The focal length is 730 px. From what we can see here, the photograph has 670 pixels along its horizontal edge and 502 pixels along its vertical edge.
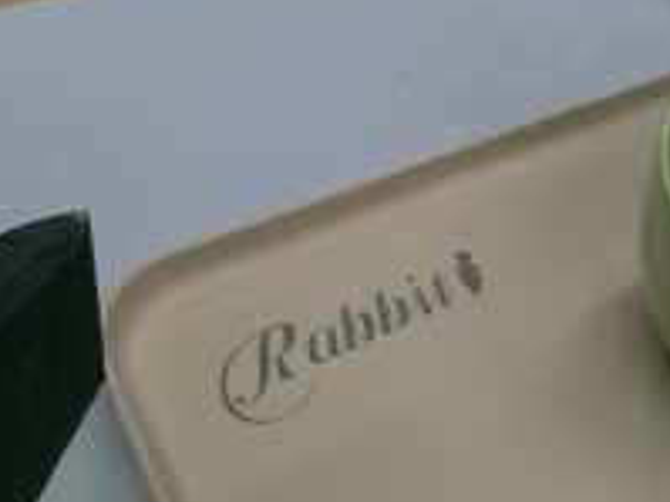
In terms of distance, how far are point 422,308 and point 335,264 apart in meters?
0.035

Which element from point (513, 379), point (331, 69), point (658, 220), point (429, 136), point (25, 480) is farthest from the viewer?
point (331, 69)

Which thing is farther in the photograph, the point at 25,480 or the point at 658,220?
the point at 658,220

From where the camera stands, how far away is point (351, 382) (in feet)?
0.745

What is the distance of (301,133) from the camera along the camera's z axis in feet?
1.045

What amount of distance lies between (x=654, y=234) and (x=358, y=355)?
0.094 metres

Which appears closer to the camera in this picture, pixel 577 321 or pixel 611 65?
pixel 577 321

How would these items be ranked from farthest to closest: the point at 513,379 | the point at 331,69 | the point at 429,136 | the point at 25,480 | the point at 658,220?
the point at 331,69 > the point at 429,136 > the point at 513,379 > the point at 658,220 > the point at 25,480

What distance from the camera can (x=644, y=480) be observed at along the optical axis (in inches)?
8.17

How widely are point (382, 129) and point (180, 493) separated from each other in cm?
18.2

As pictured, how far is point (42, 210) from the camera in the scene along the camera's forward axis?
27.8 cm

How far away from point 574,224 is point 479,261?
0.144ft

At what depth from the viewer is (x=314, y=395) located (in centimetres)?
22.3

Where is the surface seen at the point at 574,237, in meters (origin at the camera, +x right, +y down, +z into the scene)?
(0.089, -0.005, 0.274)

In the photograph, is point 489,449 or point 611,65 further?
point 611,65

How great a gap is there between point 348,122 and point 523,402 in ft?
0.501

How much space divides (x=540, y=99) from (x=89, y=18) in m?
0.240

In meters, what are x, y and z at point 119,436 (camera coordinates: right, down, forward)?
(-0.062, 0.053, 0.212)

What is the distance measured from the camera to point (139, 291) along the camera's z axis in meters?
0.242

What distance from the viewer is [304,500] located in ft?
0.656

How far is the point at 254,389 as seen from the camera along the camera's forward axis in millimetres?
224

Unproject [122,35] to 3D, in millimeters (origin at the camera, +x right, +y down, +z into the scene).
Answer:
(-111, -113, 374)

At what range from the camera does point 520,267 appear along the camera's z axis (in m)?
0.262
